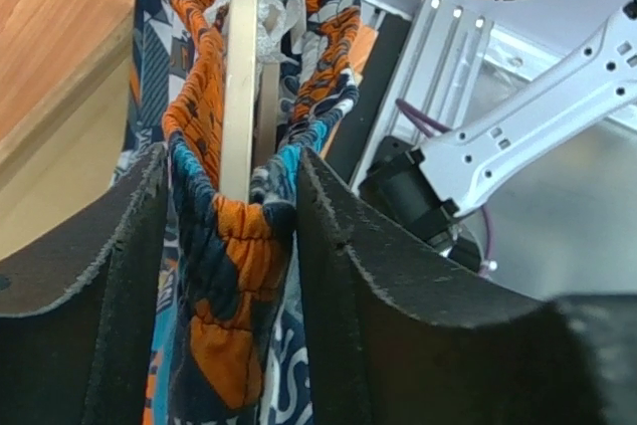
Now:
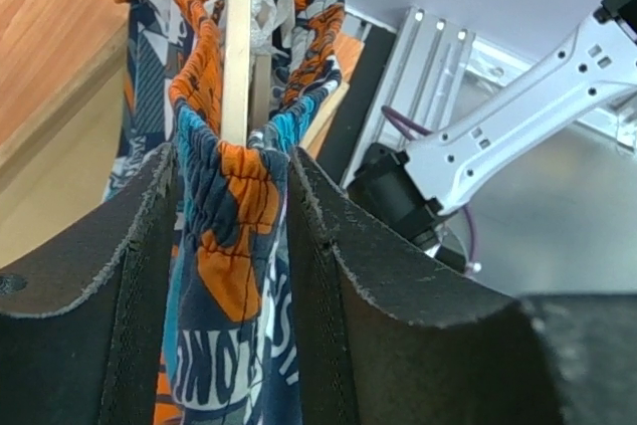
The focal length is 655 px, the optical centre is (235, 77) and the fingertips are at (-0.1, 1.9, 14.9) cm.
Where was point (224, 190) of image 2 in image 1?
[222, 254]
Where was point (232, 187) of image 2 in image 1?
[231, 251]
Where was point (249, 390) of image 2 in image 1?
out of view
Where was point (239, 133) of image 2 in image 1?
[241, 175]
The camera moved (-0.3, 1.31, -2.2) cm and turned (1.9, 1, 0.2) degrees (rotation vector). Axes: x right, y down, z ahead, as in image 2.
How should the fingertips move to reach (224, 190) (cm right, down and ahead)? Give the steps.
Match in image 1: (222, 254)
Lens distortion: small
Without the rotation = (222, 254) rotated by (-1.9, -1, -0.2) degrees = (211, 278)
Shift in y = 278 - 190 = 88 px
Pixels from centre = 278 - 77 = 201 px
Depth = (focal length * move down - pixels from centre * move ahead) / shift = (655 * 1.31 - 201 * (-2.2)) / 88 = (858.05 - (-442.2)) / 88 = 1300.25 / 88 = 14.8 cm
Right of the camera = (x - centre x) * depth / focal length = (224 - 235) * 14.8 / 655 = -0.2 cm
Down from the camera = (y - centre y) * depth / focal length = (190 - 77) * 14.8 / 655 = 2.6 cm
Offset = (right, down, depth) - fingertips = (-0.2, 2.6, 14.8) - (-0.1, 1.9, 14.9) = (-0.1, 0.7, -0.1) cm
Between the fingers? yes
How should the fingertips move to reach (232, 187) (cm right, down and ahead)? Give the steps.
Match in image 1: (231, 251)
Lens distortion: small
Without the rotation = (231, 251) rotated by (-1.9, -1, -0.2) degrees = (220, 275)
Shift in y = 275 - 187 = 88 px
Pixels from centre = 275 - 77 = 198 px
Depth = (focal length * move down - pixels from centre * move ahead) / shift = (655 * 1.31 - 198 * (-2.2)) / 88 = (858.05 - (-435.6)) / 88 = 1293.65 / 88 = 14.7 cm
Right of the camera = (x - centre x) * depth / focal length = (232 - 235) * 14.7 / 655 = -0.1 cm
Down from the camera = (y - centre y) * depth / focal length = (187 - 77) * 14.7 / 655 = 2.5 cm
Offset = (right, down, depth) - fingertips = (-0.1, 2.5, 14.7) - (-0.1, 1.9, 14.9) = (0.0, 0.6, -0.2) cm
Between the fingers? yes
